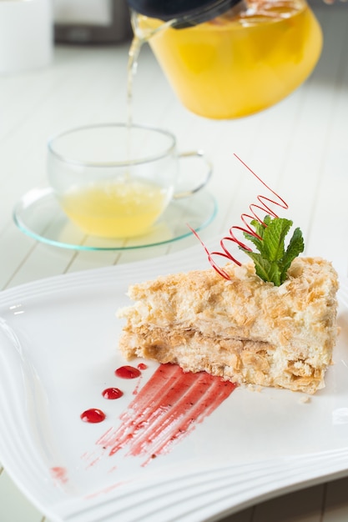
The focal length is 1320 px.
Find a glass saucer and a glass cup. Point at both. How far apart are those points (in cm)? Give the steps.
Glass saucer: pixel (68, 235), depth ≈ 93.9 cm
Glass cup: pixel (119, 177), depth ≈ 92.2 cm
Offset across the image ≈ 5.5 cm
Depth offset = 93.9 − 92.2 = 1.7 cm
Straight-line distance = √(offset across the image² + depth offset²) = √(5.5² + 1.7²) = 5.8 cm
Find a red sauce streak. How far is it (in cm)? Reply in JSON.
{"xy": [165, 411], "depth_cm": 69.7}
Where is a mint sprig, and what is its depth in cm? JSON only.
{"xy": [274, 248], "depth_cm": 71.6}
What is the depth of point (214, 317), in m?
0.717
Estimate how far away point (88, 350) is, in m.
0.747
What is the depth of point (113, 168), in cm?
90.1
